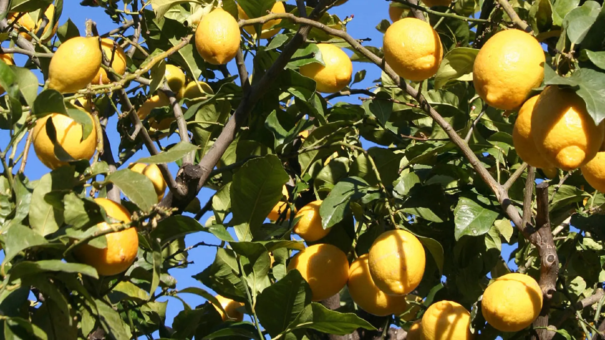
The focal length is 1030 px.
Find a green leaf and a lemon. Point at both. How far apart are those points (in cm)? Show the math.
Green leaf: pixel (328, 320), depth ≈ 110.8 cm
Lemon: pixel (508, 69), depth ≈ 101.0 cm
Difference in the image plane ≈ 31.3 cm
Depth difference = 110.8 − 101.0 = 9.8 cm
Straight-line distance = √(difference in the image plane² + depth difference²) = √(31.3² + 9.8²) = 32.8 cm
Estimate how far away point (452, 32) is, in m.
1.47
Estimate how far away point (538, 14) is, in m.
1.06
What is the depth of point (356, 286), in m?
1.22
